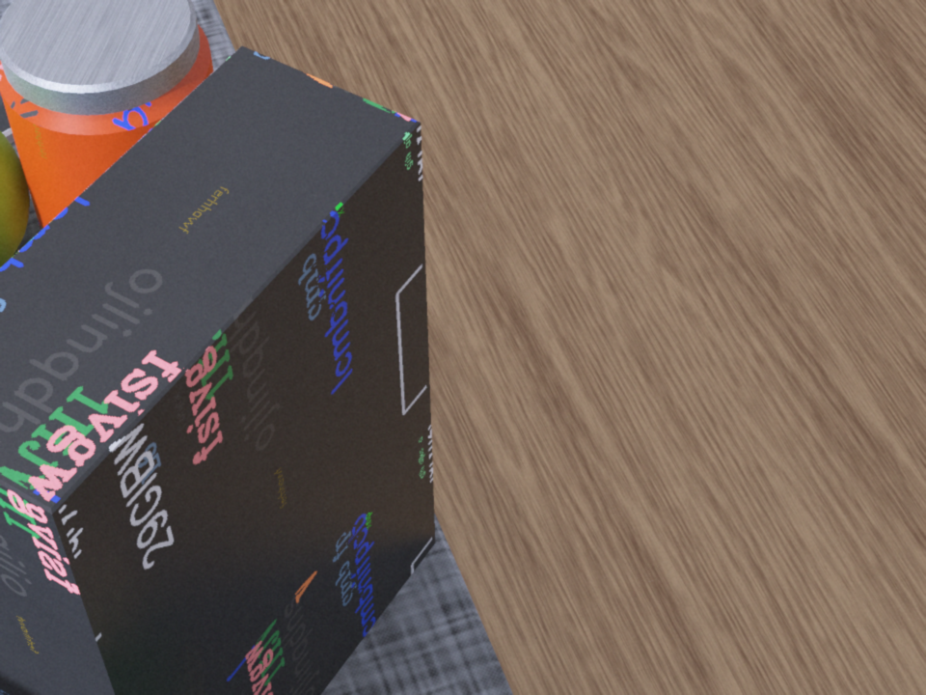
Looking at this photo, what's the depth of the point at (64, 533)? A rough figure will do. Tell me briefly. Looks like 15 in.
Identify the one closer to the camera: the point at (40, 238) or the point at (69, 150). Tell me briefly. The point at (40, 238) sits closer.
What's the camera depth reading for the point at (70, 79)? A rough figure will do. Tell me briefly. 24 in, roughly.
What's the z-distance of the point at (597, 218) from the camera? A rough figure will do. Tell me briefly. That's 69 in.
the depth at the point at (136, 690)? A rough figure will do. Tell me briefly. I'd estimate 18 in.
